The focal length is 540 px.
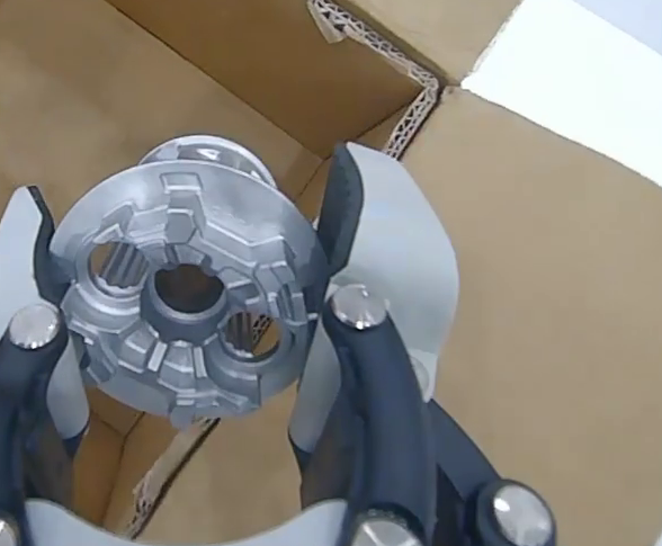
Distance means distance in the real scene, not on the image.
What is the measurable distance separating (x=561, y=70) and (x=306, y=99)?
21.5 cm

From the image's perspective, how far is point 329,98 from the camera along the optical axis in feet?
0.907

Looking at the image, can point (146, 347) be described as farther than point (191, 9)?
No

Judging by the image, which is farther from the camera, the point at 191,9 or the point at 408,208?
the point at 191,9

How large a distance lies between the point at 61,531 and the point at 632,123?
17.65 inches

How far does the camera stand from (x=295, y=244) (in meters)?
0.111

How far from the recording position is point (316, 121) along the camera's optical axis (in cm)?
31.1

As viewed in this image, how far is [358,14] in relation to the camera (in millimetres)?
210

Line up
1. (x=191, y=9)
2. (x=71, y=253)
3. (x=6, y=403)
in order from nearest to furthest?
(x=6, y=403), (x=71, y=253), (x=191, y=9)

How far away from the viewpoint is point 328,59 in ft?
0.792

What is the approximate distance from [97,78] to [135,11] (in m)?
0.051

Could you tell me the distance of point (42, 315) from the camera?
8.8 cm

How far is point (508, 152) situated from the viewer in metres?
0.207

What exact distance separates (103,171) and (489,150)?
23.7 cm

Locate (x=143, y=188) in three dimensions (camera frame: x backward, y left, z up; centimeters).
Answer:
(-11.0, 3.9, 1.5)

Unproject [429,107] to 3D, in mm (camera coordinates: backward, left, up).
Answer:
(-216, -37, 60)

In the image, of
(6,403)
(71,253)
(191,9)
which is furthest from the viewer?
(191,9)

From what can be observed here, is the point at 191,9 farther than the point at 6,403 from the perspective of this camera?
Yes

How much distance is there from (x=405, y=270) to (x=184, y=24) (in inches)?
9.99

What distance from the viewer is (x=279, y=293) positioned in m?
0.111

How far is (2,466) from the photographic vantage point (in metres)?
0.069

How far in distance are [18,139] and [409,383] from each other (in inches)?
12.91

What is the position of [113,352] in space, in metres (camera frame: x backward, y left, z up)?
(-0.114, 0.046, -0.019)
